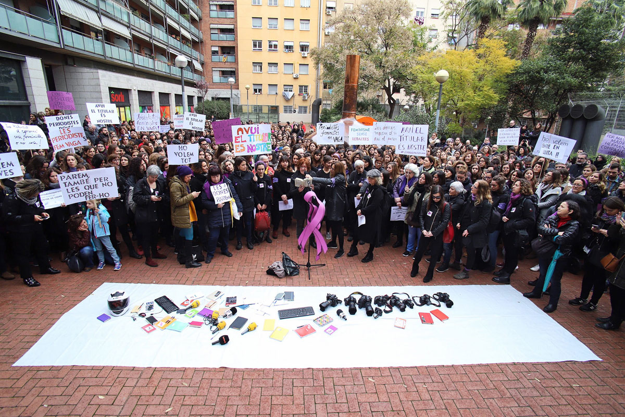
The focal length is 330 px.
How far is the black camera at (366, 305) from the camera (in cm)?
551.2
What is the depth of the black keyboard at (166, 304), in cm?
544.9
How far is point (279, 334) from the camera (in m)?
4.840
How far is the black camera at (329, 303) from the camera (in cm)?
554.7
